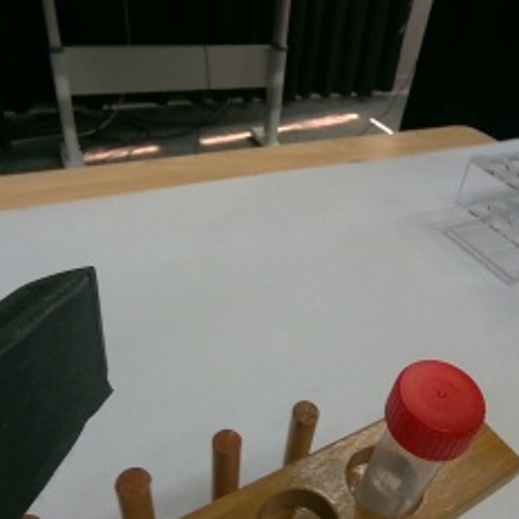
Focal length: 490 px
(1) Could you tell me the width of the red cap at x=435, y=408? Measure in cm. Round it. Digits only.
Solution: 2
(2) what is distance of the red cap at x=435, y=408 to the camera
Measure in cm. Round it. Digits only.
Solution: 11
